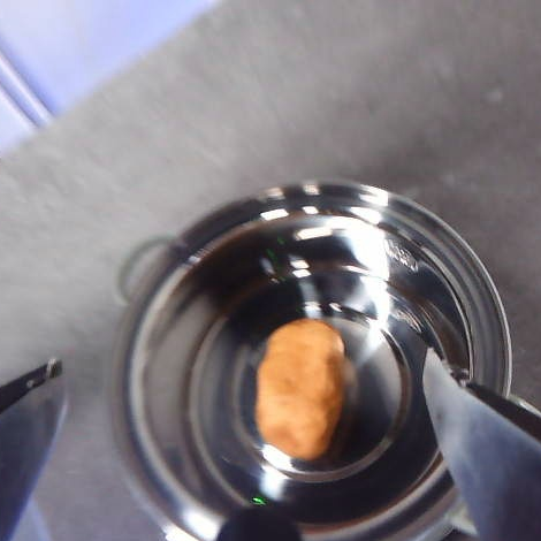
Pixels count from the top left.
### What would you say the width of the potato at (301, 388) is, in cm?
about 5.9 cm

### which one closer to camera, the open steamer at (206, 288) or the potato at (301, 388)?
the potato

